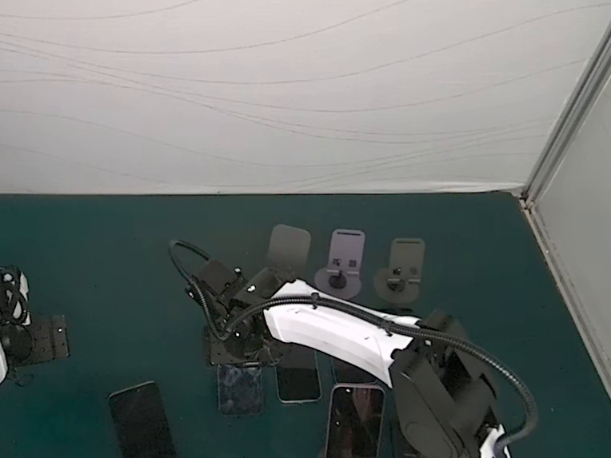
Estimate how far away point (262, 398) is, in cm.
93.2
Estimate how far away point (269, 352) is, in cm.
79.4
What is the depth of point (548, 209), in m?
1.264
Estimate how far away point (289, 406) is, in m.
0.943
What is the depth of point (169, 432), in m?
0.800
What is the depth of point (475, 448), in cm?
58.0
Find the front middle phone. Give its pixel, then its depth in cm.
(353, 455), 79.6 cm
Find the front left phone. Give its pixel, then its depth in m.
(149, 451), 0.788 m
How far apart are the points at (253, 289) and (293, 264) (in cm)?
31.5
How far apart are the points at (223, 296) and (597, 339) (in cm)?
76.1
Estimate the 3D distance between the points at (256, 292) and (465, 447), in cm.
28.3
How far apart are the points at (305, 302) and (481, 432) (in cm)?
22.3
